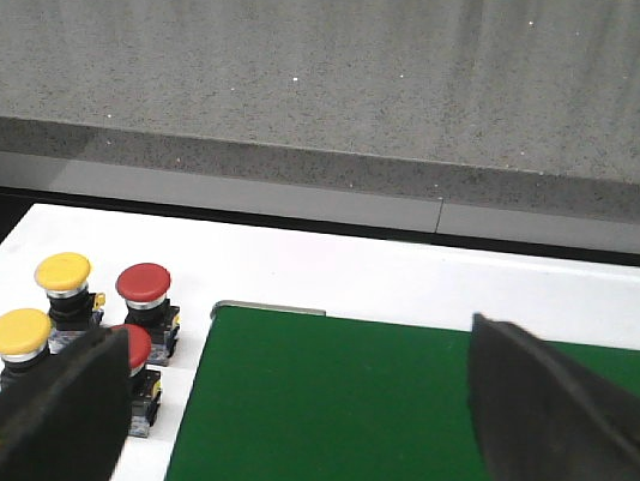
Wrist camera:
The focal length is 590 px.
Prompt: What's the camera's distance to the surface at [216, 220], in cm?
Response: Approx. 60.7 centimetres

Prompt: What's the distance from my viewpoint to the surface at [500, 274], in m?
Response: Approx. 0.562 metres

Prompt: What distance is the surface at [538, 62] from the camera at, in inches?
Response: Approx. 28.9 inches

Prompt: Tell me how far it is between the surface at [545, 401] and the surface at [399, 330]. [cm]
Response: Approx. 31.4 centimetres

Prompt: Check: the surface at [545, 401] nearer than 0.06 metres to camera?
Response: No

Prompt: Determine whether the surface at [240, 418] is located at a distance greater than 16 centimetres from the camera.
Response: Yes

